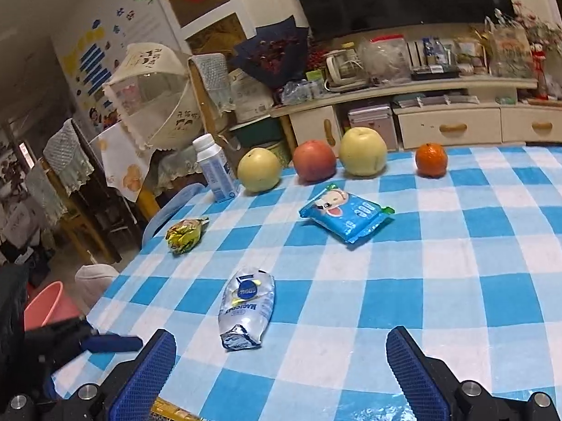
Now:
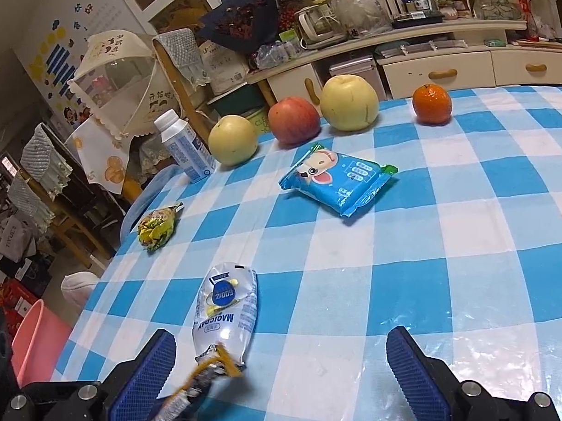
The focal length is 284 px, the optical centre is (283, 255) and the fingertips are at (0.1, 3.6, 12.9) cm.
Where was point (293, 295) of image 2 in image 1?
[303, 297]
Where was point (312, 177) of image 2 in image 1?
[326, 210]
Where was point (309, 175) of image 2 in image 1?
[324, 208]
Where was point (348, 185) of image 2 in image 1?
[354, 220]
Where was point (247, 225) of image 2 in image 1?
[268, 242]
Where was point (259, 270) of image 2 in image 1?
[277, 277]
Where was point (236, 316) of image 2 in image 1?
[258, 306]
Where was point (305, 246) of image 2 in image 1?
[315, 263]
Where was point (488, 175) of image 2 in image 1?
[467, 220]
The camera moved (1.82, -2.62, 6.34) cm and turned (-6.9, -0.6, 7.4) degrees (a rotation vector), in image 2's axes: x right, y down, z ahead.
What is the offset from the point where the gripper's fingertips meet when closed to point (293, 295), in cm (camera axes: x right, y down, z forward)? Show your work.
In image 1: (303, 297)
Lens distortion: small
Without the rotation = (303, 297) rotated by (6.9, 0.6, -7.4) degrees = (309, 260)
Shift in y = 260 − 295 = -35 px
Pixels from centre = 260 − 255 = 5 px
Depth = (focal length × move down − pixels from centre × move ahead) / shift = (284 × (-2.62) − 5 × 6.34) / (-35) = (-744.08 − 31.7) / (-35) = -775.78 / (-35) = 22.2 cm
Right of the camera = (x − centre x) × depth / focal length = (293 − 283) × 22.2 / 284 = 0.8 cm
Down from the camera = (y − centre y) × depth / focal length = (295 − 255) × 22.2 / 284 = 3.1 cm
Offset = (right, down, depth) − fingertips = (0.8, 3.1, 22.2) − (0.1, 3.6, 12.9) = (0.7, -0.5, 9.3) cm
If I closed now, would that point be between the fingertips? no
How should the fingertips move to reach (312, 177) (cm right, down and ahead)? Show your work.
In image 1: (326, 210)
Lens distortion: small
Without the rotation = (326, 210) rotated by (6.9, 0.6, -7.4) degrees = (322, 168)
Shift in x = 322 − 312 = 10 px
Pixels from centre = 322 − 283 = 39 px
Depth = (focal length × move right − pixels from centre × move ahead) / shift = (284 × 1.82 − 39 × 6.34) / 10 = (516.88 − 247.26) / 10 = 269.62 / 10 = 27.0 cm
Right of the camera ≈ 2.8 cm
Down from the camera ≈ -7.6 cm
Offset = (right, down, depth) − fingertips = (2.8, -7.6, 27.0) − (0.1, 3.6, 12.9) = (2.7, -11.2, 14.1) cm
If I closed now, would that point be between the fingertips? no
